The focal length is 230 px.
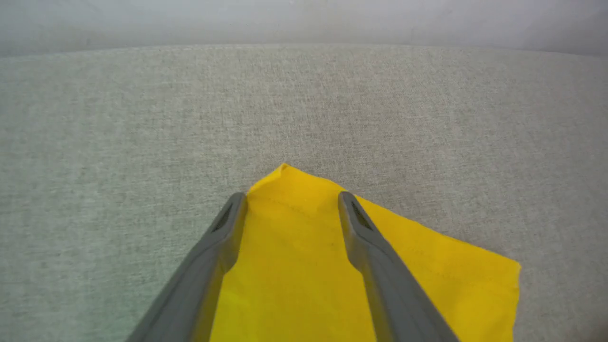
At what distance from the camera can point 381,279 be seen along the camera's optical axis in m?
0.065

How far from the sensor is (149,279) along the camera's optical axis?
87mm

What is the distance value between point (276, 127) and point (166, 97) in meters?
0.052

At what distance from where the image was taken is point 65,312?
7.9 cm

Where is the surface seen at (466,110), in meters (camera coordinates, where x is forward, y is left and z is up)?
(0.138, -0.099, 0.043)

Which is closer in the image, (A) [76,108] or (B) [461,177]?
(A) [76,108]

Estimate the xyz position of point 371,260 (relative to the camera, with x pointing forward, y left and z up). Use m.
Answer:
(0.070, -0.021, -0.024)

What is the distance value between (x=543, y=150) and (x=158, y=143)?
0.225m

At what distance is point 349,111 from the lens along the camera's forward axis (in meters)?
0.121

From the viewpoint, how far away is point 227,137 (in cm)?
10.6

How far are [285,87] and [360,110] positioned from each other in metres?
0.041

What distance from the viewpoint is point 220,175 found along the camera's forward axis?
0.101 metres

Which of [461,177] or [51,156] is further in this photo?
[461,177]

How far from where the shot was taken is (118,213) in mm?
90

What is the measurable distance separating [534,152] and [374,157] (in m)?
0.115

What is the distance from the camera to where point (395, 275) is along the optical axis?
64mm

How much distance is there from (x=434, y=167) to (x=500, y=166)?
0.157 ft

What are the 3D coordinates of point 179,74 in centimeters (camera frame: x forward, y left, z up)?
(11.0, 5.9, 5.1)

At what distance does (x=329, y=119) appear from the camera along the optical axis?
0.118 m

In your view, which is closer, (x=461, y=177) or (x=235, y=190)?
(x=235, y=190)

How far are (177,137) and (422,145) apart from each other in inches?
4.81
